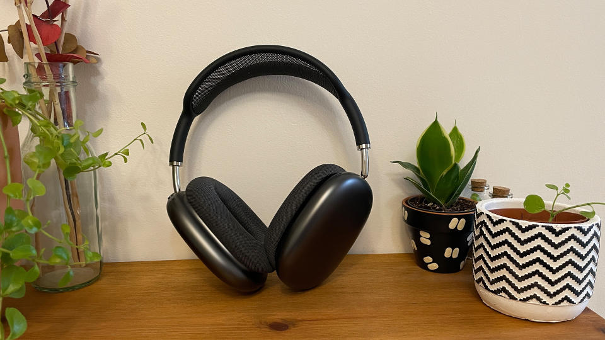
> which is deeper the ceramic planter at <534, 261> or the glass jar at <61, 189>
glass jar
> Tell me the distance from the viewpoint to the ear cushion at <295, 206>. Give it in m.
0.356
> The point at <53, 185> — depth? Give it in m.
0.404
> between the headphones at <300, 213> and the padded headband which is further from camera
padded headband
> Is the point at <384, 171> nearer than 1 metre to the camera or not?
yes
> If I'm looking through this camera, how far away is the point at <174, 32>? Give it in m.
0.443
